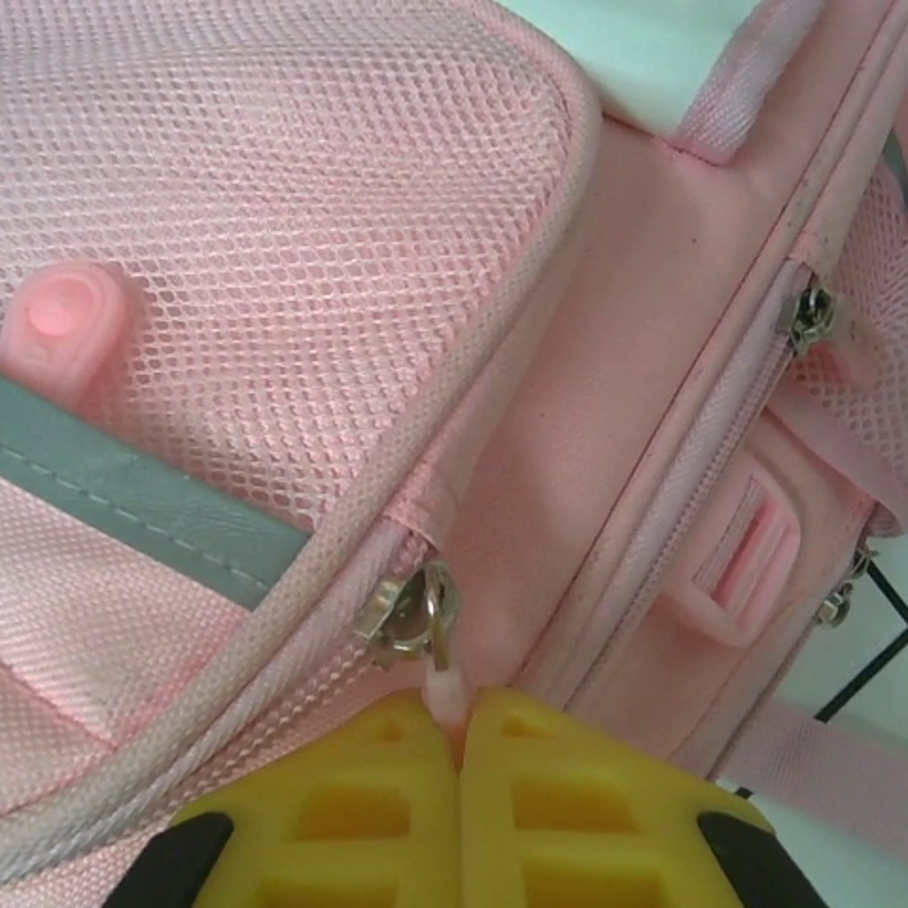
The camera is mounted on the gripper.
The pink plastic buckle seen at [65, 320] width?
approx. 1.4 cm
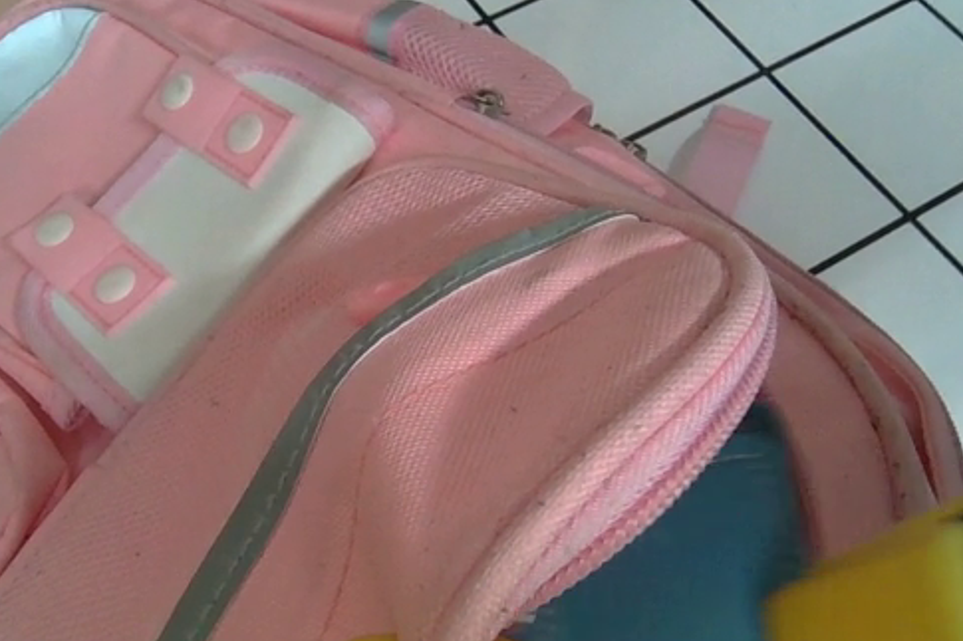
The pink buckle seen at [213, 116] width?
approx. 2.6 cm
